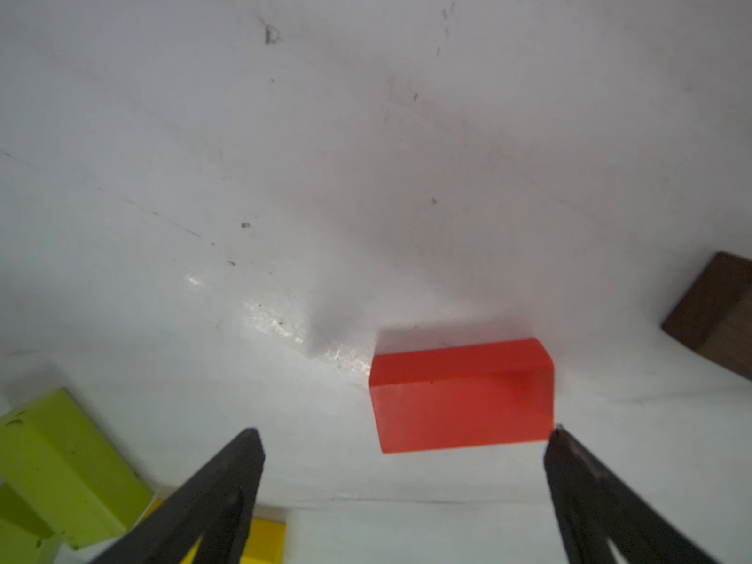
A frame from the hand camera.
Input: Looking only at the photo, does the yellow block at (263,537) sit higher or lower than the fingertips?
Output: Lower.
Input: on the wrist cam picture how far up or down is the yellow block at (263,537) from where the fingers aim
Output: 0.075 m down.
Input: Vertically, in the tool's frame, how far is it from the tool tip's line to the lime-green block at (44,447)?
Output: 0.021 m down.
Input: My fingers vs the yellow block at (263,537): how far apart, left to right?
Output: 0.060 m left.
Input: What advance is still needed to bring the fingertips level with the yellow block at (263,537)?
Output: 0.013 m.
